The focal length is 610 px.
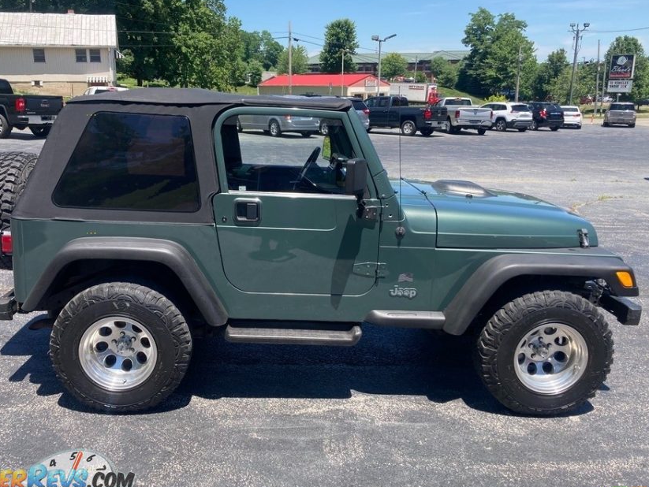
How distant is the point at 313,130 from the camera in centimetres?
390

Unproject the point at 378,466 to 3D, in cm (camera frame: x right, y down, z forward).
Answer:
(30, 124, 339)

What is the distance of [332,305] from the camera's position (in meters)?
3.87

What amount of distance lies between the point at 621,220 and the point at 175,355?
8.88 meters

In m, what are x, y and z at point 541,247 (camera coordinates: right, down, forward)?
(1.40, 0.03, 3.95)

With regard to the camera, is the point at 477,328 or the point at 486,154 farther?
the point at 486,154

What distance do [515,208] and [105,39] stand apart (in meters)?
42.4

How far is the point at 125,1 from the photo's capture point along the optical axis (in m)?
51.6

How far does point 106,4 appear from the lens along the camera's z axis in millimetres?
55062

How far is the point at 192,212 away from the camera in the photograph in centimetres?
371

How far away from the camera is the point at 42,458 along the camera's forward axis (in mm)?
3325

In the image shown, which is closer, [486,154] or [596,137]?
[486,154]

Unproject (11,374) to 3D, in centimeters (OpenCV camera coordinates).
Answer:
(-224, 94, 427)

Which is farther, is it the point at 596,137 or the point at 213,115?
the point at 596,137

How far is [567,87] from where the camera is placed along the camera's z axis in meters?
76.5

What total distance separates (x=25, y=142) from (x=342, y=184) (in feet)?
62.1

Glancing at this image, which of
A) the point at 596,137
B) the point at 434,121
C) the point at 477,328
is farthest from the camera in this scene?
the point at 596,137

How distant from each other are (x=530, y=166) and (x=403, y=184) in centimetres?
1458

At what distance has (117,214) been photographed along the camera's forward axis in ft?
12.1

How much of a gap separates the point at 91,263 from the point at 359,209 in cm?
177

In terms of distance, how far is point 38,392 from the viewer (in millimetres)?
4058

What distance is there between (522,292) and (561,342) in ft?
1.30

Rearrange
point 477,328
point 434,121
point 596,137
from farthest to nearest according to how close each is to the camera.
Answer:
point 596,137
point 434,121
point 477,328
